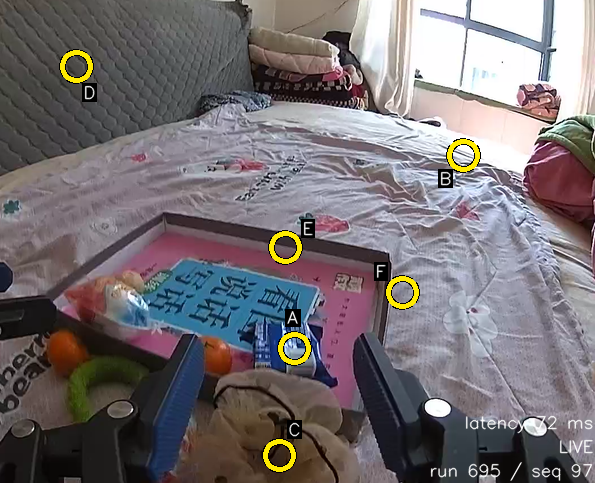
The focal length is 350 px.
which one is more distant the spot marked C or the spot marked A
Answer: The spot marked A.
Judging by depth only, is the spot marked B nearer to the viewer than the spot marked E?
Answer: No.
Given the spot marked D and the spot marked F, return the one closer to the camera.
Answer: The spot marked F.
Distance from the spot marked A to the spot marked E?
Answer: 187mm.
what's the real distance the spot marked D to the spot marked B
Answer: 1255mm.
